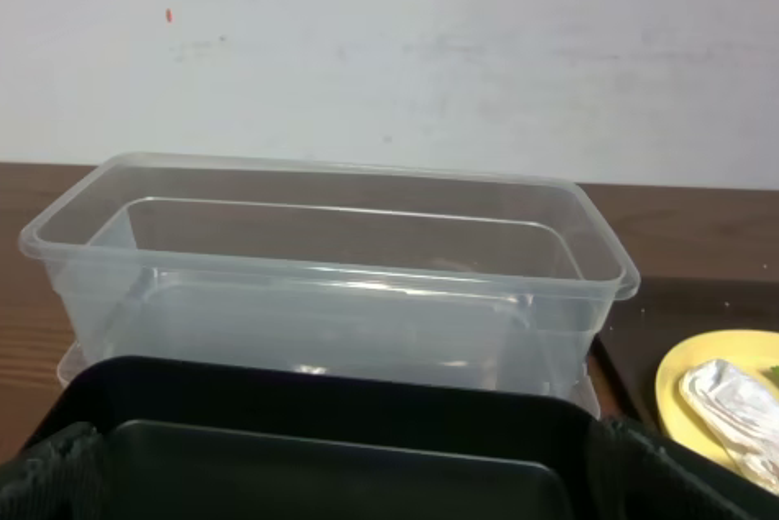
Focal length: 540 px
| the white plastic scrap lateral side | right |
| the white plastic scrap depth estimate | 10.6 inches |
